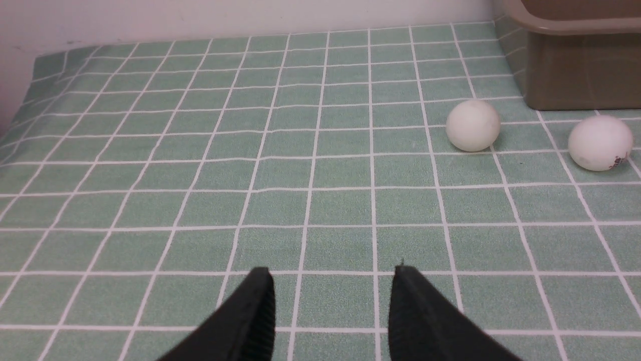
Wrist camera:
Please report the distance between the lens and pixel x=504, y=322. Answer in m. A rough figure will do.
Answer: 0.26 m
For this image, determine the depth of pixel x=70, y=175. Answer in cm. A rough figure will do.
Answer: 39 cm
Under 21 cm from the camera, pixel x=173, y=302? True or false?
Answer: false
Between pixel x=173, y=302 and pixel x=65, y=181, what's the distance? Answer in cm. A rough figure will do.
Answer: 17 cm
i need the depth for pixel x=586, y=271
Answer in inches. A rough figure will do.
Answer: 11 in
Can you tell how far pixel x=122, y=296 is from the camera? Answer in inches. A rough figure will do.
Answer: 11 in
